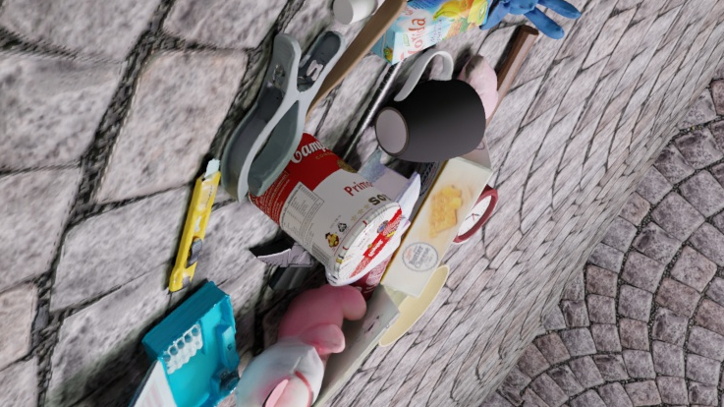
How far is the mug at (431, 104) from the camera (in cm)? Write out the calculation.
Edges: (377, 113), (491, 113)
Physical span across the line of sight: about 11.9 cm
Span in the image = 491 - 377 = 114 px
Focal length: about 900 px
Distance = focal length * physical span / span in the image = 900 * 11.9 / 114 = 93.9 cm
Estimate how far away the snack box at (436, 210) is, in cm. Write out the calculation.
Edges: (483, 143), (392, 294)
Physical span across the line of sight: about 21.7 cm
Span in the image = sqrt((483 - 392)^2 + (294 - 143)^2) = 176 px
Distance = focal length * physical span / span in the image = 900 * 21.7 / 176 = 111.0 cm
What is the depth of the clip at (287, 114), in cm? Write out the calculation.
Edges: (323, 32), (242, 198)
Physical span across the line of sight: about 15.7 cm
Span in the image = sqrt((323 - 242)^2 + (198 - 32)^2) = 185 px
Distance = focal length * physical span / span in the image = 900 * 15.7 / 185 = 76.4 cm
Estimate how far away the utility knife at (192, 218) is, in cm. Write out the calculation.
Edges: (214, 158), (176, 292)
Physical span across the line of sight: about 12.0 cm
Span in the image = sqrt((214 - 176)^2 + (292 - 158)^2) = 139 px
Distance = focal length * physical span / span in the image = 900 * 12.0 / 139 = 77.7 cm
